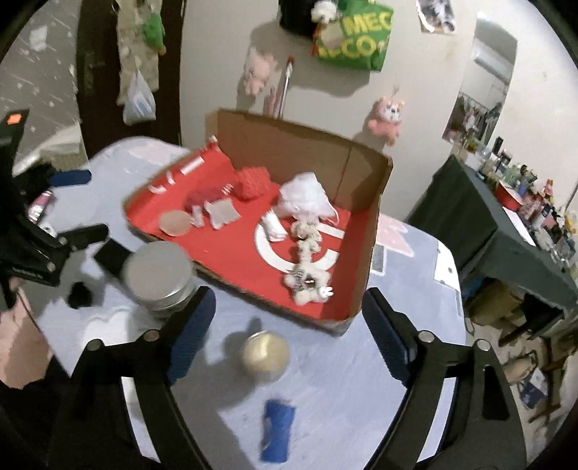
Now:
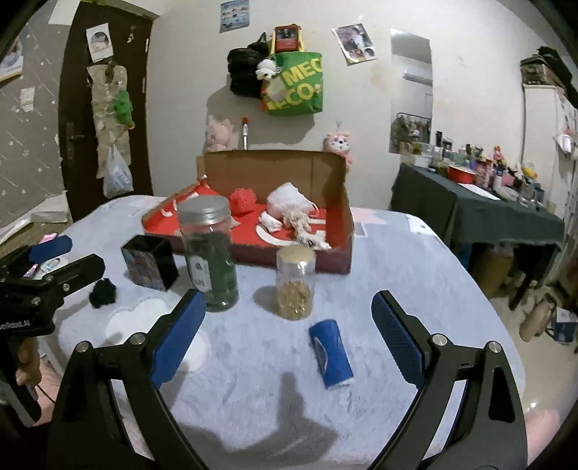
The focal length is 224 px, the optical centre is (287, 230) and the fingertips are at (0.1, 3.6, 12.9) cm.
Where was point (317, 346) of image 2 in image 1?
[267, 425]
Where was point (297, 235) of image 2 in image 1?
[298, 262]
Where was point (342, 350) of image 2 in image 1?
[286, 438]
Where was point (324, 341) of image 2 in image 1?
[274, 425]
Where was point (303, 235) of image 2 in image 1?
[305, 267]
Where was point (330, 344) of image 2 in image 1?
[277, 431]
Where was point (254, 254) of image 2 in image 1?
[236, 289]
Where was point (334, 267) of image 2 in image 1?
[324, 329]
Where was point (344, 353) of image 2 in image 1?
[287, 440]
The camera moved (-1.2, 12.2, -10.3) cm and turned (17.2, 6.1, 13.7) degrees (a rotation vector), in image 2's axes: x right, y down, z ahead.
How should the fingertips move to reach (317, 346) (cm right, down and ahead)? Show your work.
Same point in image 1: (267, 425)
Lens distortion: too large to triangulate
Estimated depth ≈ 19.8 cm
Right of the camera ≈ 3.0 cm
Down from the camera ≈ 11.4 cm
Offset = (right, down, depth) - fingertips = (3.0, 11.4, 19.8) - (0.1, 3.6, 12.9) = (2.9, 7.8, 6.9) cm
Is that point where the fingertips would close? no
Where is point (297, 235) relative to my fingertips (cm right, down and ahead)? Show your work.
Same point in image 1: (298, 262)
Lens distortion: small
With the camera's turn undone = (298, 262) rotated by (-17.2, -6.1, -13.7) degrees = (291, 334)
Parallax in y = 334 - 235 = 99 px
Pixels from centre = 334 - 230 = 104 px
Depth = (focal length · move down - pixels from centre · move ahead) / parallax = (224 · 12.2 - 104 · (-10.3)) / 99 = (2732.8 - (-1071.2)) / 99 = 3804 / 99 = 38.4 cm
Right of the camera = (x - centre x) · depth / focal length = (297 - 287) · 38.4 / 224 = 1.7 cm
Down from the camera = (y - centre y) · depth / focal length = (235 - 230) · 38.4 / 224 = 0.9 cm
Offset = (right, down, depth) - fingertips = (1.7, 0.9, 38.4) - (0.1, 3.6, 12.9) = (1.6, -2.7, 25.5) cm
Is that point where the fingertips would close? no
